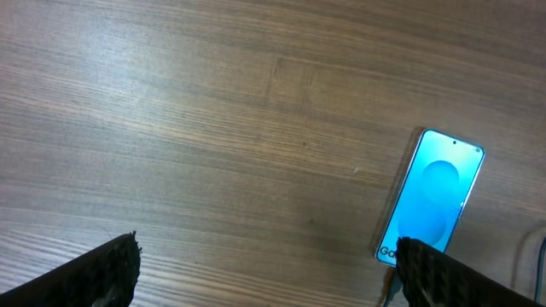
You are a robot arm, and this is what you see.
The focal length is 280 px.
Prompt: The phone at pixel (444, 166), relative to the gripper: left side or right side?
Response: right

Prompt: Along the approach axis only, how far from the fingertips to the phone?
Response: 17.7 cm

